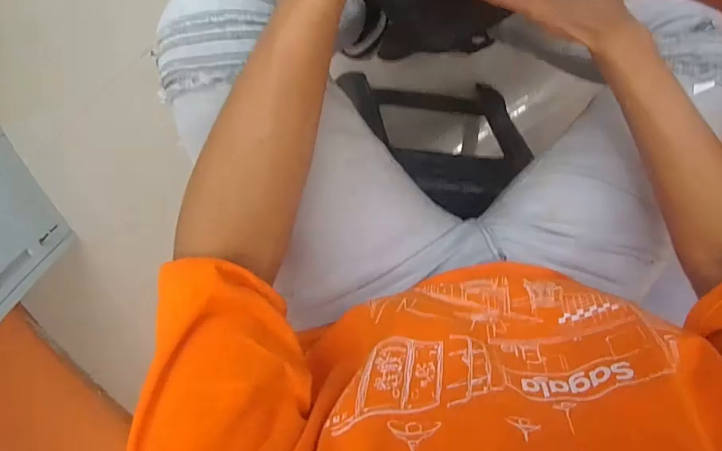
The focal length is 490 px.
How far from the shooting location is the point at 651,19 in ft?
1.432

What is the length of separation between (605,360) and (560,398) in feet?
0.144

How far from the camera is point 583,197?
47.8 centimetres

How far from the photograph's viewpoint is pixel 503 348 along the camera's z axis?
33.4 cm

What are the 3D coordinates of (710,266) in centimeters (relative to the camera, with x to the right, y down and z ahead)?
(28.4, 4.6, 32.6)

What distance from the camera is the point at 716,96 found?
393 mm

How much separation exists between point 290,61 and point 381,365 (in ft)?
0.659

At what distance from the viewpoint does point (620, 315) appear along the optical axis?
328 millimetres

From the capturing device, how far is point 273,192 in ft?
1.064

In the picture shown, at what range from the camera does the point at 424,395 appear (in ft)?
0.934

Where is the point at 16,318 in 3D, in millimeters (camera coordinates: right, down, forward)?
(-1075, 339, 1241)

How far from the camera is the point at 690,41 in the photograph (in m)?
0.396

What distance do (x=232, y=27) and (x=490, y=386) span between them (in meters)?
0.304

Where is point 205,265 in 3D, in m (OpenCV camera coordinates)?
(-0.097, 0.027, 0.296)

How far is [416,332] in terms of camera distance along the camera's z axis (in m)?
0.365

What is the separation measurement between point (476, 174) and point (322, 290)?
10.40 inches
